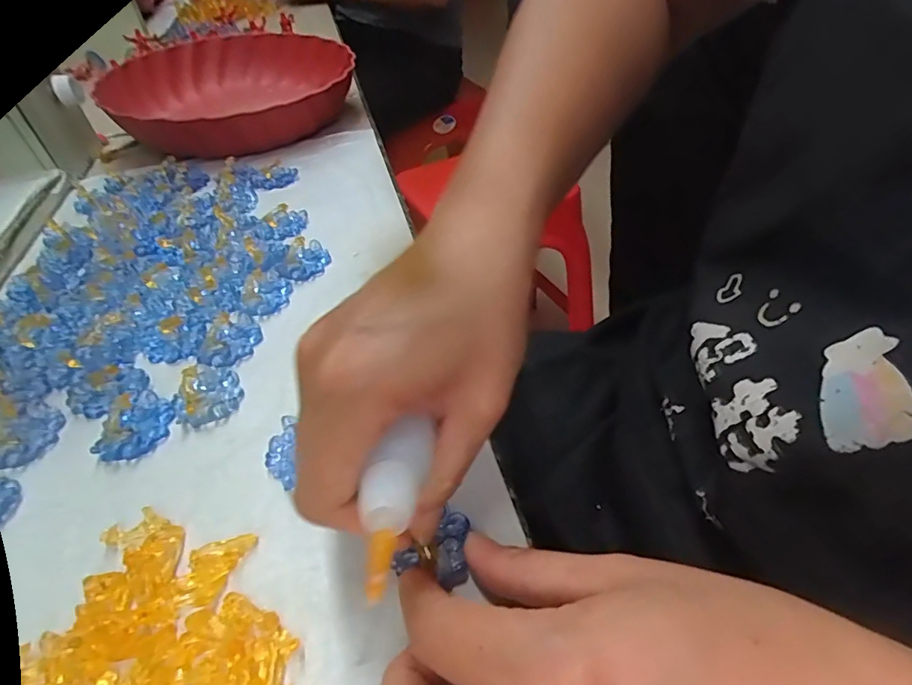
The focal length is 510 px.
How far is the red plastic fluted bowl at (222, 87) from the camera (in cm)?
50.0
